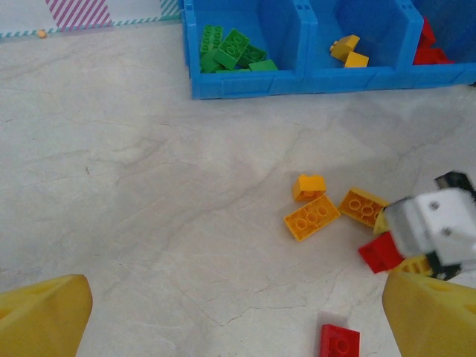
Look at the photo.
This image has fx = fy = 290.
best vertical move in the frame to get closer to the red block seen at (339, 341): down
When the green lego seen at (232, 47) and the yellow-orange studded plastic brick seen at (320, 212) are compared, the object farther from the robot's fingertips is the green lego.
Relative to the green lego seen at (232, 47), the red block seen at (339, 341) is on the right in the image.
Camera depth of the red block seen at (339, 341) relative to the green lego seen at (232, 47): closer.
